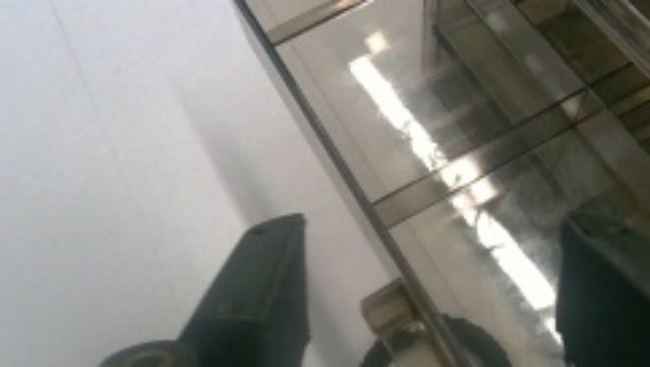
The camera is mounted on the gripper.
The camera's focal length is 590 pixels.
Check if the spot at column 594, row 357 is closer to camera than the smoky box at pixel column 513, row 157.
Yes.
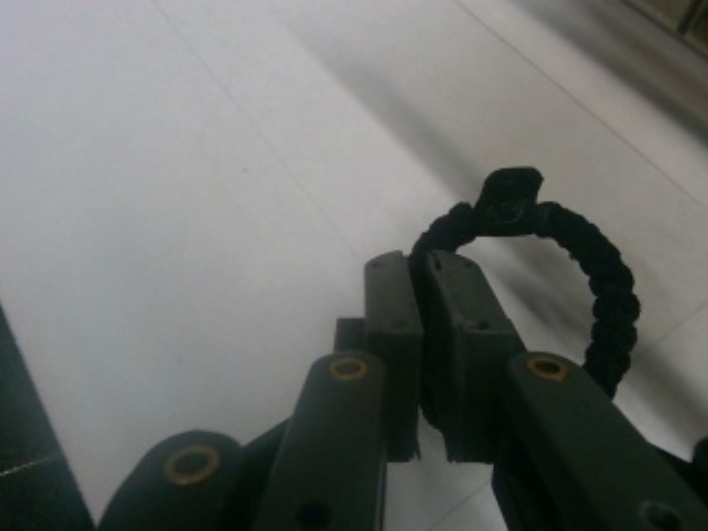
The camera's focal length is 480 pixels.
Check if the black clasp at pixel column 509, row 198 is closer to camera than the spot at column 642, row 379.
Yes.
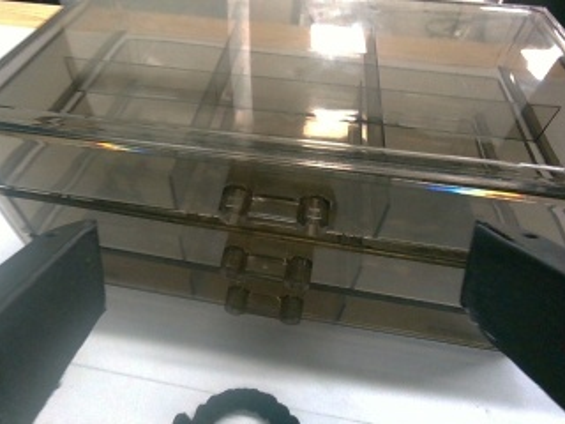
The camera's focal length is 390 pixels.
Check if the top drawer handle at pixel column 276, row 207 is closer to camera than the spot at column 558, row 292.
No.
